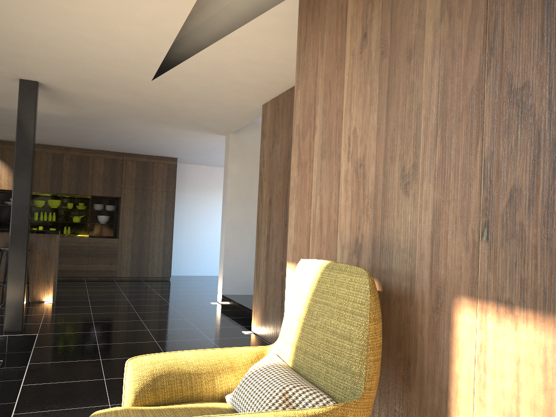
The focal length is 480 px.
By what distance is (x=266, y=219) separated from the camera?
5.42 meters

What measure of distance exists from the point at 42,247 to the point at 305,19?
574 cm

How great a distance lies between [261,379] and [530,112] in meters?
1.28

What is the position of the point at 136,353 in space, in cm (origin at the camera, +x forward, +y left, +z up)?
(448, 132, -129)

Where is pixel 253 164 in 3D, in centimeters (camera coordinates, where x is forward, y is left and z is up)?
(772, 40, 81)

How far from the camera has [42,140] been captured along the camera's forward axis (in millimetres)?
9201

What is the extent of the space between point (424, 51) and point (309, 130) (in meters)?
0.97

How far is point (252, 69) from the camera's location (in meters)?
4.49

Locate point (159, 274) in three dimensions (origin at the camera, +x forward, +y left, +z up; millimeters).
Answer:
(10492, 2585, -1294)

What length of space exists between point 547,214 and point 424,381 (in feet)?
2.48

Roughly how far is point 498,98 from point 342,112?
964mm

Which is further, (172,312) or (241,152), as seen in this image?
(241,152)

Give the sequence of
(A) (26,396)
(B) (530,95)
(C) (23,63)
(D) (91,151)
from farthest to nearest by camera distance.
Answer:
(D) (91,151) → (C) (23,63) → (A) (26,396) → (B) (530,95)

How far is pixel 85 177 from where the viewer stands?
9920 mm

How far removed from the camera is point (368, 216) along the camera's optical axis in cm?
211

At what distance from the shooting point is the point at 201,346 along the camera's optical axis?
16.0 feet

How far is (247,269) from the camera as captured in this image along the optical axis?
767 centimetres

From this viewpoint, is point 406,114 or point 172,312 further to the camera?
point 172,312

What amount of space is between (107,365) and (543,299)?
3655 millimetres

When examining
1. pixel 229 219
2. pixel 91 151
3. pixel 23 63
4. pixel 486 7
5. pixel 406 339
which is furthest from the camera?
pixel 91 151

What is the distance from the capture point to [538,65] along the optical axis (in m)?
1.37

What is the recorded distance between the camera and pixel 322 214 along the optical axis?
8.23 feet

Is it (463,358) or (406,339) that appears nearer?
(463,358)
